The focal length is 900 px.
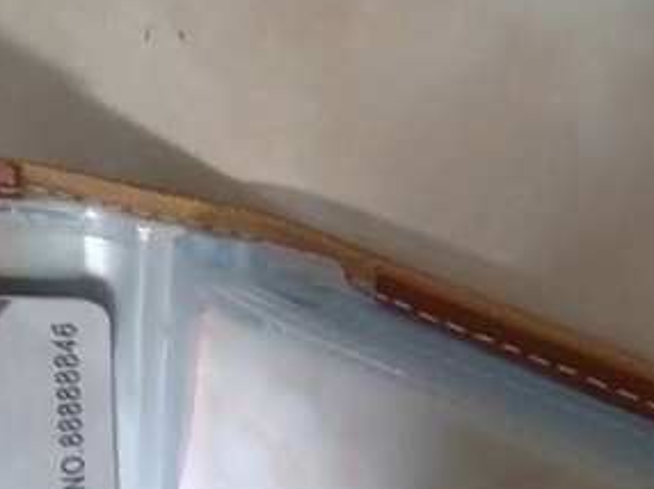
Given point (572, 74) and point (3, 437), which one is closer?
point (572, 74)

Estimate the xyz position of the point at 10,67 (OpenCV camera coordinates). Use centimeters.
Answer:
(-3.8, -2.1, 11.8)

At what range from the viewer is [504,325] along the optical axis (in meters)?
0.09

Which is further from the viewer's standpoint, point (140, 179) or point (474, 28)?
point (140, 179)

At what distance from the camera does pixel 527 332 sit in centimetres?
8.6

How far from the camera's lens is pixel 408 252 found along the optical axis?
9.4 centimetres

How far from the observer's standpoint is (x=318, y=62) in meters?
0.09

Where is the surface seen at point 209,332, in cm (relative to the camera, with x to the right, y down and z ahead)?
(-1.2, 1.0, 9.7)

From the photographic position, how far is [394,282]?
0.09m

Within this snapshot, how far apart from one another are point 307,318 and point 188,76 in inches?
1.21

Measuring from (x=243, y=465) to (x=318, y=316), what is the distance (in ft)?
0.07

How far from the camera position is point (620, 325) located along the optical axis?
8.3cm

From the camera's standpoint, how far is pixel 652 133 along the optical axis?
0.254 feet

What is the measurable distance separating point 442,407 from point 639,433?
0.02 metres

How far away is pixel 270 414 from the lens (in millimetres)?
95

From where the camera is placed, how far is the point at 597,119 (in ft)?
0.26

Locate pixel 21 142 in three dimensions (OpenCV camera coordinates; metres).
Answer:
(-0.038, -0.012, 0.120)

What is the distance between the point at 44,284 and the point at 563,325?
56mm

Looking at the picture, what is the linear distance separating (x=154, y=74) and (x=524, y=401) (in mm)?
55

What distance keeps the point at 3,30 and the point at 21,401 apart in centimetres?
4.5
